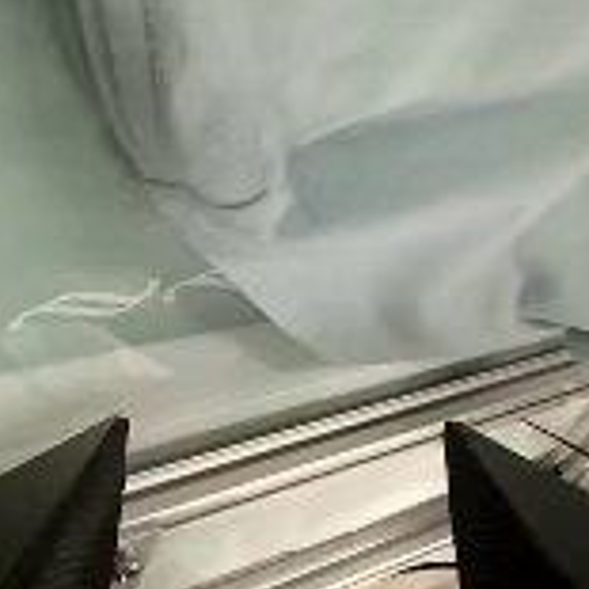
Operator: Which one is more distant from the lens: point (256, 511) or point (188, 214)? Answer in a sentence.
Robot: Given point (256, 511) and point (188, 214), the farther one from the lens is point (256, 511).
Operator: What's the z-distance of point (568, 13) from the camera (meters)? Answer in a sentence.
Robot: From where the picture was taken, point (568, 13) is about 0.202 m away.
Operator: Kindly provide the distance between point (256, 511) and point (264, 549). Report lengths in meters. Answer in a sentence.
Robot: The Euclidean distance from point (256, 511) to point (264, 549) measures 0.044 m.
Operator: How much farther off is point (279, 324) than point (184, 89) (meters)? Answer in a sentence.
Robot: With point (184, 89) set to zero depth, point (279, 324) sits at 0.078 m.
